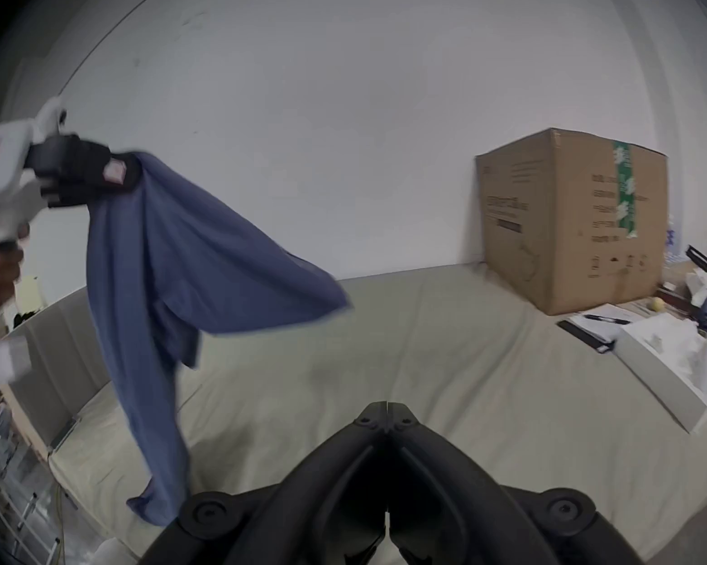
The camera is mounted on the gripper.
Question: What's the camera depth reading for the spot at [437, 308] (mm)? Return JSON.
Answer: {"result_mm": 736}

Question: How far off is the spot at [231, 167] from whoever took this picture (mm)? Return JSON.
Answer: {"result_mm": 1132}

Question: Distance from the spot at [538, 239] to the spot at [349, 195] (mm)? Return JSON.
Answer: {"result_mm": 794}

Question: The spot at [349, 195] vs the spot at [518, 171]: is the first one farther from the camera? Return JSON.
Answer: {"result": true}

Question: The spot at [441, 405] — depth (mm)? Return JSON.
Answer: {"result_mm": 384}

